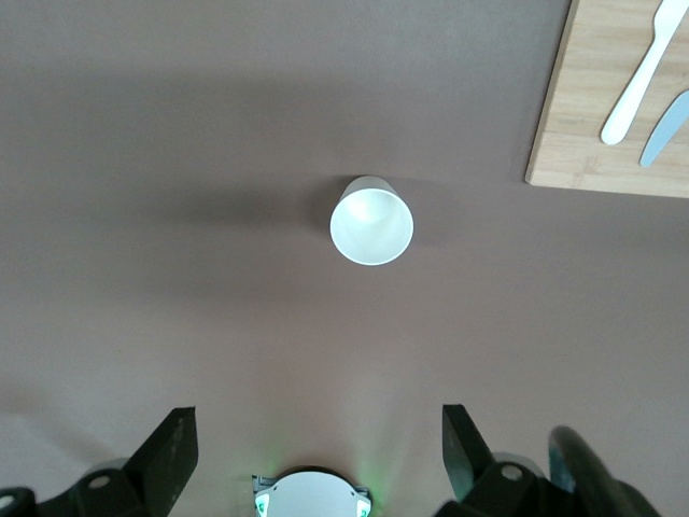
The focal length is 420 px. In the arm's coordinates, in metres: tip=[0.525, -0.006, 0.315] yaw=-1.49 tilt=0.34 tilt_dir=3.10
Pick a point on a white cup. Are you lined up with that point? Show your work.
White cup: pixel (371, 221)
Going straight down, the gripper lands at: (344, 191)
Error right in the image ≈ 0.029 m
Error up in the image ≈ -0.036 m
Image right, in the arm's axes = (cos(yaw), sin(yaw)) = (cos(-1.49), sin(-1.49)) = (0.081, -0.997)
Image up, in the arm's axes = (-sin(yaw), cos(yaw)) = (0.997, 0.081)
Move = error right * image right + error up * image up = 0.029 * (0.081, -0.997) + (-0.036) * (0.997, 0.081) = (-0.034, -0.032) m
New position = tip + move = (0.525, -0.006) + (-0.034, -0.032) = (0.491, -0.038) m
Length of the move = sqrt((-0.034)^2 + (-0.032)^2) = 0.047 m
Lined up (within 0.02 m)? 0.047 >= 0.02, so no
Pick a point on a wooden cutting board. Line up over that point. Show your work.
Wooden cutting board: pixel (608, 32)
Going straight down, the gripper lands at: (344, 191)
Error right in the image ≈ 0.238 m
Error up in the image ≈ 0.143 m
Image right, in the arm's axes = (cos(yaw), sin(yaw)) = (cos(-1.49), sin(-1.49)) = (0.081, -0.997)
Image up, in the arm's axes = (-sin(yaw), cos(yaw)) = (0.997, 0.081)
Move = error right * image right + error up * image up = 0.238 * (0.081, -0.997) + 0.143 * (0.997, 0.081) = (0.162, -0.226) m
New position = tip + move = (0.525, -0.006) + (0.162, -0.226) = (0.687, -0.232) m
Length of the move = sqrt(0.162^2 + (-0.226)^2) = 0.278 m
Lined up before moving (within 0.02 m)? 0.278 >= 0.02, so no
